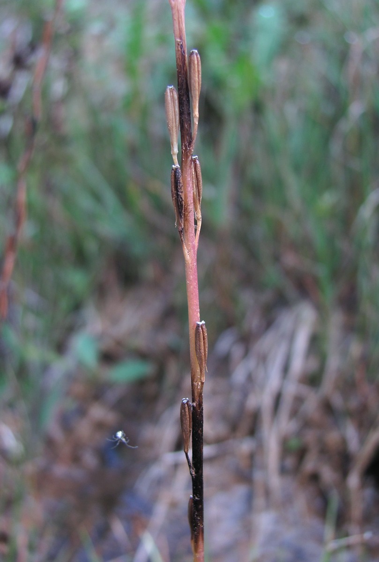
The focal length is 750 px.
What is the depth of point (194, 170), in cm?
15.2
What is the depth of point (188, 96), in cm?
14.9
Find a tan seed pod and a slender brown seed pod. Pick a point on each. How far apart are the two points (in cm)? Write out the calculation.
Tan seed pod: pixel (173, 119), depth ≈ 15.1 cm
Slender brown seed pod: pixel (195, 85), depth ≈ 14.9 cm
Difference in the image plane ≈ 0.8 cm
Depth difference = 15.1 − 14.9 = 0.2 cm
Distance = √(difference in the image plane² + depth difference²) = √(0.8² + 0.2²) = 0.8 cm
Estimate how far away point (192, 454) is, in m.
0.160
